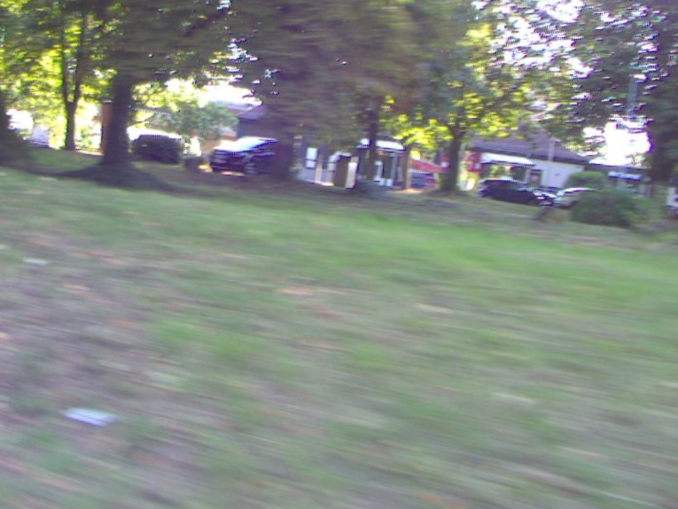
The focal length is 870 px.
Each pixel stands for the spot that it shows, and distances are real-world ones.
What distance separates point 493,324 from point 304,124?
682cm

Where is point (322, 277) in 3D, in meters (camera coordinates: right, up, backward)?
(-0.15, -0.17, -7.06)

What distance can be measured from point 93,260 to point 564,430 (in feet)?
12.4

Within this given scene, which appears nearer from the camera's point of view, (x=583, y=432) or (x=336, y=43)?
(x=583, y=432)

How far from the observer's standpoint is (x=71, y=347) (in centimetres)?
548

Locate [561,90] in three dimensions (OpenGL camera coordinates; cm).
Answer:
(1075, 793, -4711)

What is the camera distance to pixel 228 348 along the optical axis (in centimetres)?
552

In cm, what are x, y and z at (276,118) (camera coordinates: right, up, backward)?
(-92, 192, -1288)

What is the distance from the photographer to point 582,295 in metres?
7.24

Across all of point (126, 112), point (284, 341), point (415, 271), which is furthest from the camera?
point (126, 112)

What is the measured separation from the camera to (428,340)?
6.07 metres

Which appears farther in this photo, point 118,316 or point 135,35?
point 135,35

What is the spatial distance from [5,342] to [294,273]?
8.31ft

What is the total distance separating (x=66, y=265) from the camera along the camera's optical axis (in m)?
6.79

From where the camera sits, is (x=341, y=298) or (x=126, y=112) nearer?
(x=341, y=298)

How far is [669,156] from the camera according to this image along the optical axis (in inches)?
1557

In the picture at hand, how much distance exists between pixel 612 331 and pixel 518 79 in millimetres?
42898

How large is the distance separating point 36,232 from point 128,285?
5.11 feet

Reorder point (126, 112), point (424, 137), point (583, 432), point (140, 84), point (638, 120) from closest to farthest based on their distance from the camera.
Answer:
point (583, 432)
point (140, 84)
point (126, 112)
point (638, 120)
point (424, 137)

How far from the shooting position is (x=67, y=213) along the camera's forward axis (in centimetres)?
813

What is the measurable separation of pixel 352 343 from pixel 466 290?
1.54 metres

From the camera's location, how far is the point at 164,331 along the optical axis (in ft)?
18.4

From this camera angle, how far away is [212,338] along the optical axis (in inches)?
222
